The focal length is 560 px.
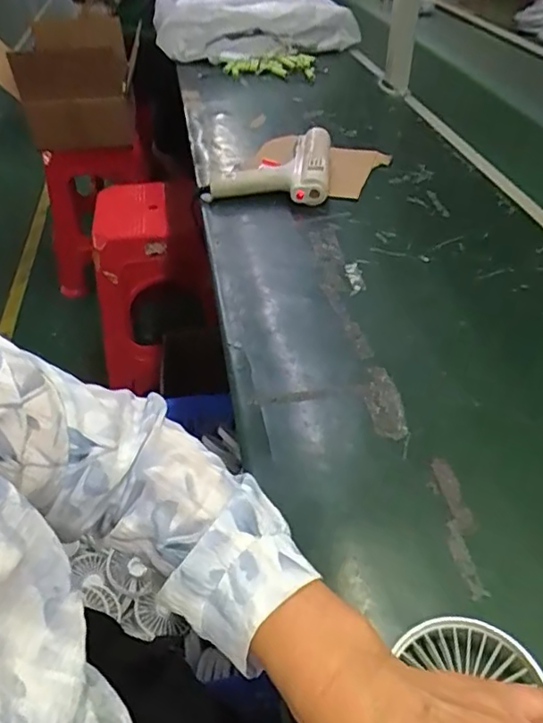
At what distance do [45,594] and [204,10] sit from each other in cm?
107.4

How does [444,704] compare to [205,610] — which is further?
[205,610]

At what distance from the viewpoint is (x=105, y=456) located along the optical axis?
328 millimetres

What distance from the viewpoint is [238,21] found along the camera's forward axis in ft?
3.592

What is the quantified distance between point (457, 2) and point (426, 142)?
55.0 centimetres

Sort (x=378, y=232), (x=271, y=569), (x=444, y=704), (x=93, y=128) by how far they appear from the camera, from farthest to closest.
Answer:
(x=93, y=128), (x=378, y=232), (x=271, y=569), (x=444, y=704)

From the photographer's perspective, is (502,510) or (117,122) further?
(117,122)

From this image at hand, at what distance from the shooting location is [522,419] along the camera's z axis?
0.457 m

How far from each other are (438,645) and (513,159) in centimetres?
92.3

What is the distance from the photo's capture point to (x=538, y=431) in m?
0.445

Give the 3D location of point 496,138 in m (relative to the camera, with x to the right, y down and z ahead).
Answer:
(0.385, -0.382, 0.967)

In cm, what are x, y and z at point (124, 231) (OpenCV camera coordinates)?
(-30.9, -27.3, 118.7)

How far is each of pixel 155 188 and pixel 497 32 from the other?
0.790 metres

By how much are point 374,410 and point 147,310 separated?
3.933 ft

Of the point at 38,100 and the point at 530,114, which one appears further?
the point at 38,100

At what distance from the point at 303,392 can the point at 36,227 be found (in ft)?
5.544

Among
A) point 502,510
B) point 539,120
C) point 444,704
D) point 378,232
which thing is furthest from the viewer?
point 539,120

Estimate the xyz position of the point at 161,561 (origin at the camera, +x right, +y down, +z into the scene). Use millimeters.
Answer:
(-66, 120, 338)

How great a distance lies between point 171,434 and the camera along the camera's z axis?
37.4 centimetres

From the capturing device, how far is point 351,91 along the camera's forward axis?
1096 mm

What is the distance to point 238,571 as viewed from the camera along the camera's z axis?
1.027 ft

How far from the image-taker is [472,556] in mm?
377

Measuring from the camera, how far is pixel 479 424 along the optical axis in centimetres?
46.2
